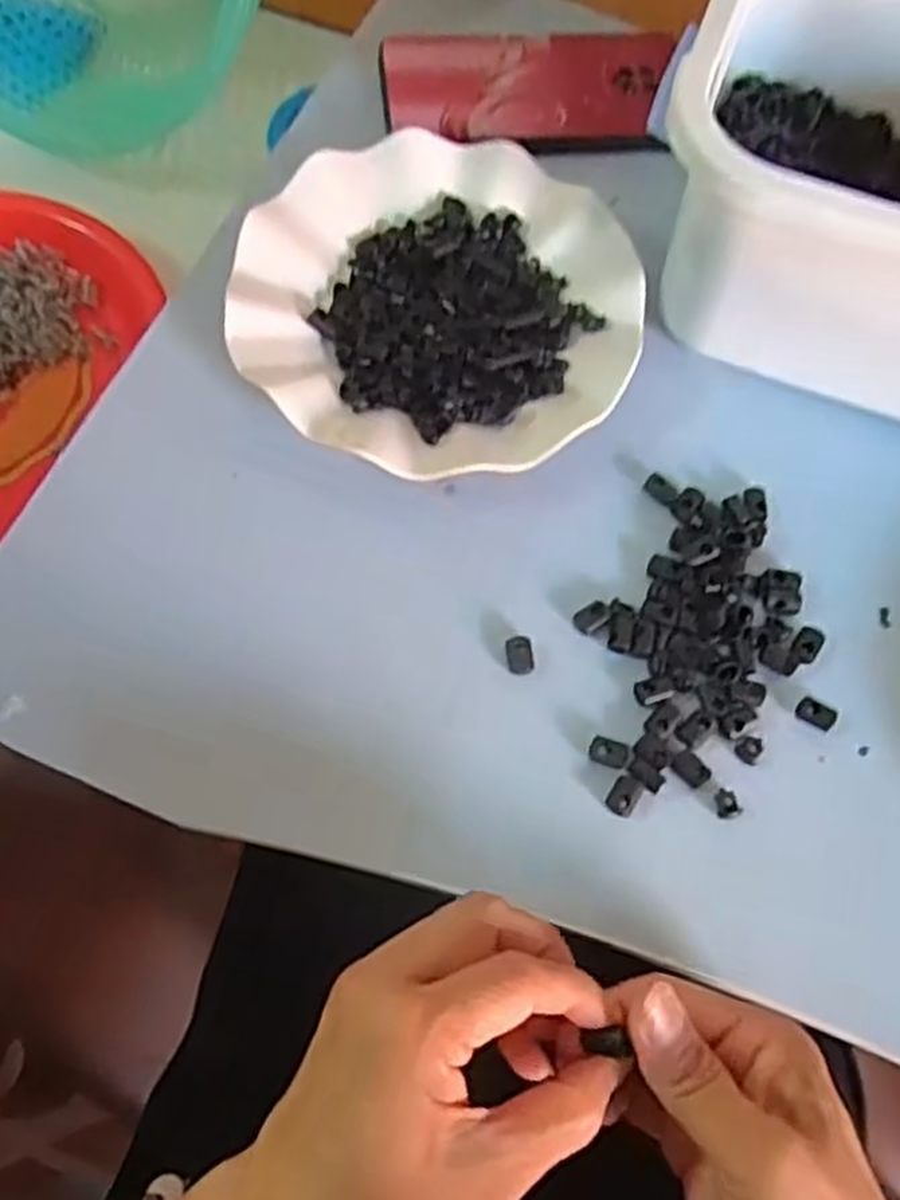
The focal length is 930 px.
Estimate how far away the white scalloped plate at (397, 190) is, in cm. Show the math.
Endpoints: (223, 305), (646, 305)
Real span ~ 19.8 cm
Span in pixels = 646 - 223 = 423 px
Depth = focal length * real span / span in pixels = 930 * 19.8 / 423 = 43.5 cm
